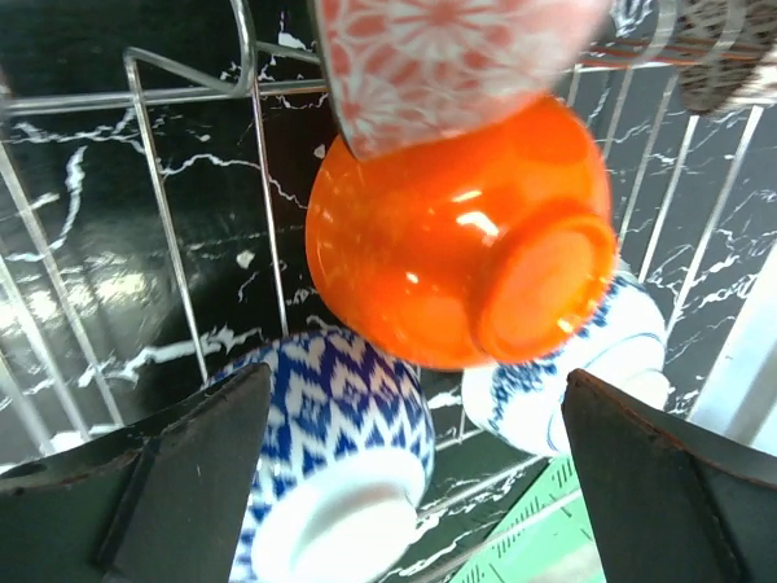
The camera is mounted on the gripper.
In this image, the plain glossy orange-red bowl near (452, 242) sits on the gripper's right.
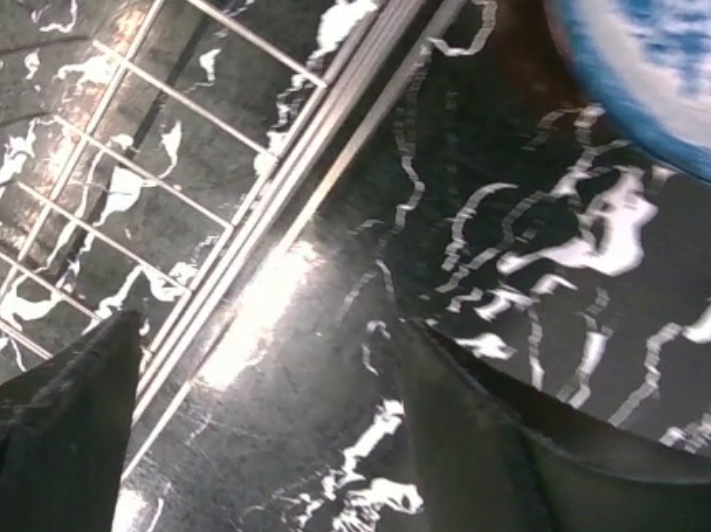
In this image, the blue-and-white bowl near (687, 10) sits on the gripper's right.
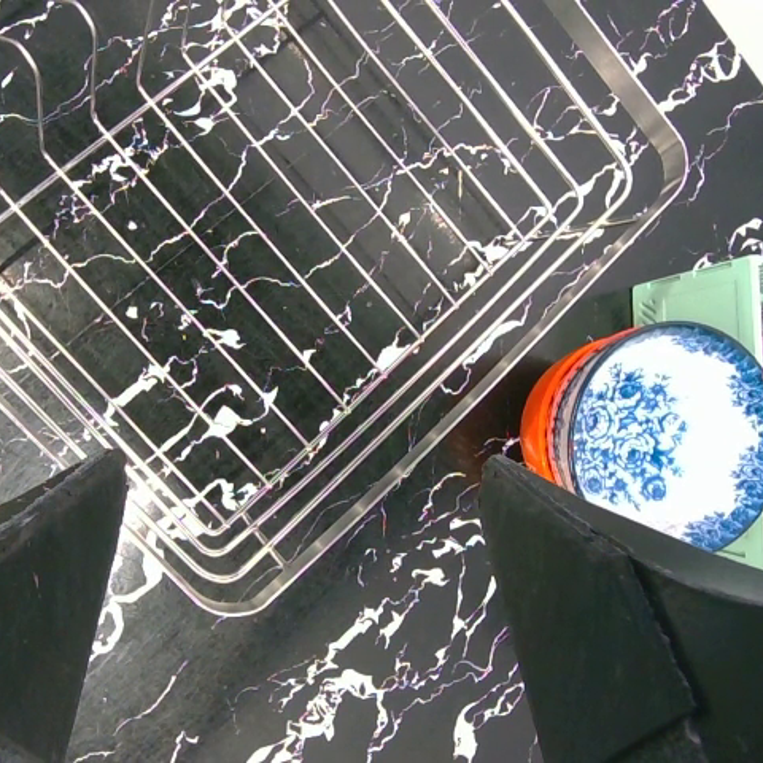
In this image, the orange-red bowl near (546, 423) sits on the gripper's right.
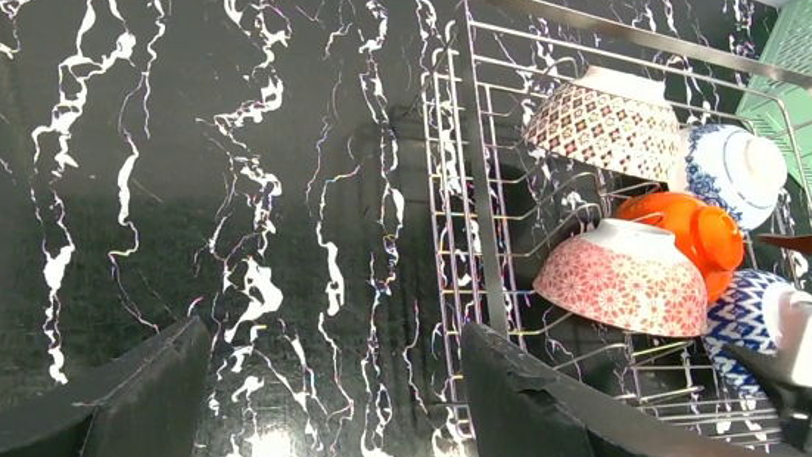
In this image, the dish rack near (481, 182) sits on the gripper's right.
